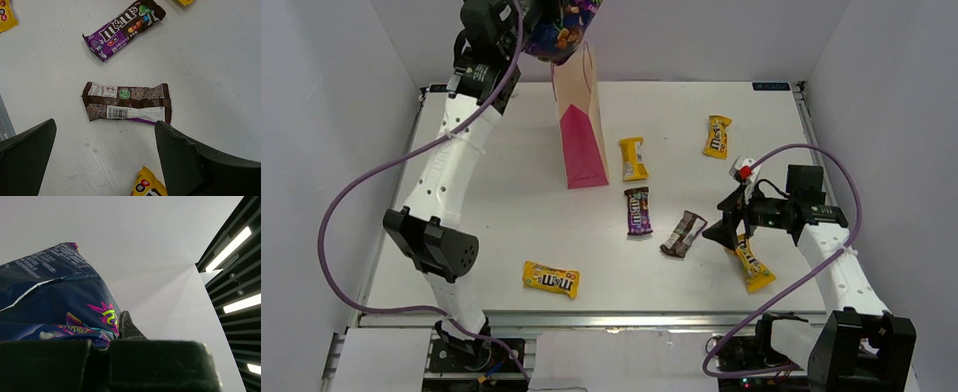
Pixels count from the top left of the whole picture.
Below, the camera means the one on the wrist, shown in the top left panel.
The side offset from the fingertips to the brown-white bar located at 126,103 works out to 2.6cm to the right.
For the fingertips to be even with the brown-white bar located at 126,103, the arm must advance 8.6cm.
